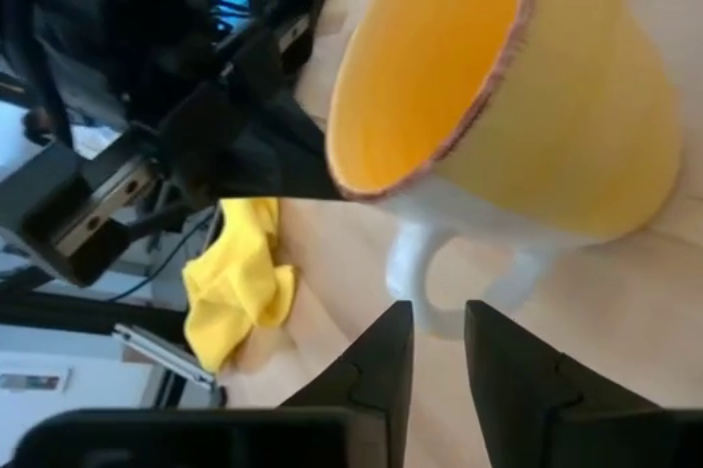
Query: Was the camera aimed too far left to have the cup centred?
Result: Yes
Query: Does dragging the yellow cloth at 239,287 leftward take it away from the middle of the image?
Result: Yes
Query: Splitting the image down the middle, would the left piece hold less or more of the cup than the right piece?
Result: Less
